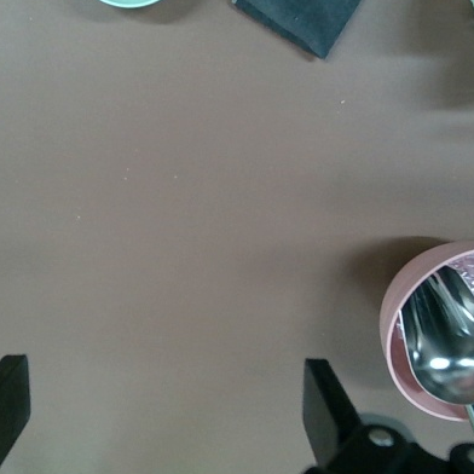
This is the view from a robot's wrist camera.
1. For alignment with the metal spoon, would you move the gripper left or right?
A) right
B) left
A
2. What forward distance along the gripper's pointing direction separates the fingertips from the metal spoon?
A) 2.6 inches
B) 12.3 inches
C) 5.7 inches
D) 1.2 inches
B
